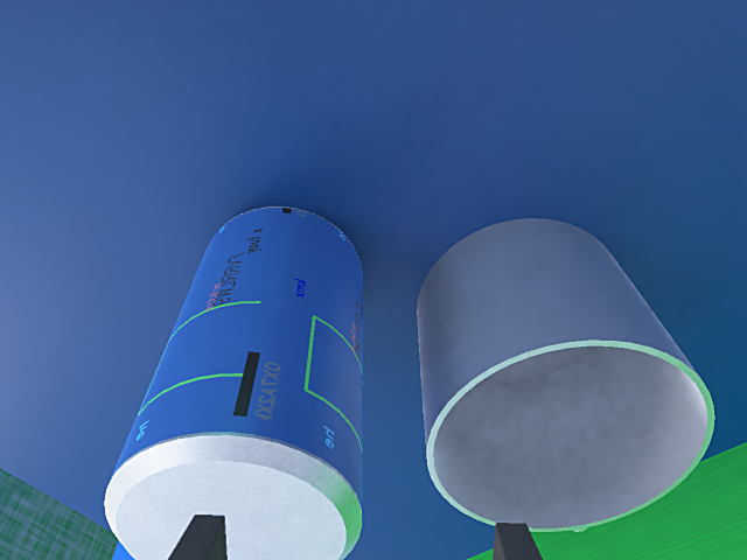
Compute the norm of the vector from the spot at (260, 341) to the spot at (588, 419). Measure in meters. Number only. 0.159
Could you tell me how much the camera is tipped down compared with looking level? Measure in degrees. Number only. 56
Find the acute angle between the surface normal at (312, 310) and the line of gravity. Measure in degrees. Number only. 90
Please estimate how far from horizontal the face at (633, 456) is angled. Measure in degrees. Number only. 88
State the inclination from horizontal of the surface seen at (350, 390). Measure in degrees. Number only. 90
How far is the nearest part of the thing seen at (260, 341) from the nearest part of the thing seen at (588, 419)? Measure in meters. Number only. 0.023
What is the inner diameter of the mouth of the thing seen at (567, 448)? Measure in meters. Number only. 0.090
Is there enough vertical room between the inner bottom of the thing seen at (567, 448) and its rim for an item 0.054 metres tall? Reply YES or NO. YES.
